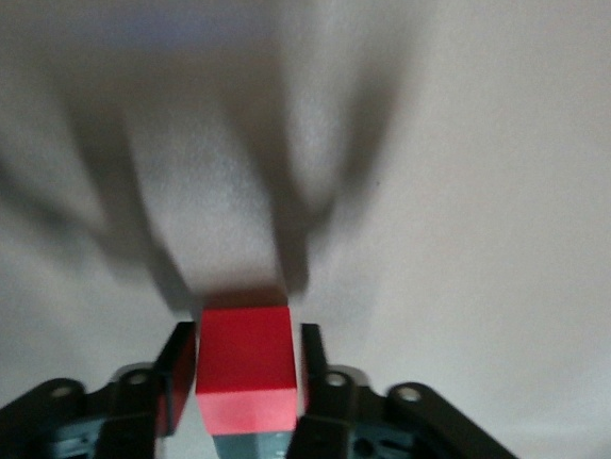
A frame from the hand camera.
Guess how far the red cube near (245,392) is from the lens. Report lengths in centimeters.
13.4 centimeters

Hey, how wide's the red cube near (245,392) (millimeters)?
33 millimeters

